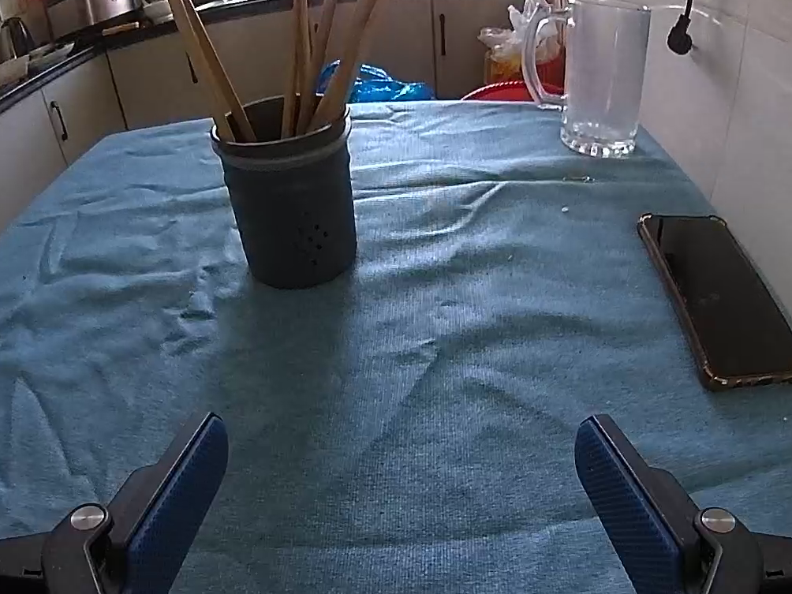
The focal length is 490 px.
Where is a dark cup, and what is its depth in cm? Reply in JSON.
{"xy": [289, 185], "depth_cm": 25.3}
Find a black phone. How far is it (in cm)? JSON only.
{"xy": [740, 335], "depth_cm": 23.3}
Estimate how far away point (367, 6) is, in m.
0.24
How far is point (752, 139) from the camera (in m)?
0.43
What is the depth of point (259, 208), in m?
0.26
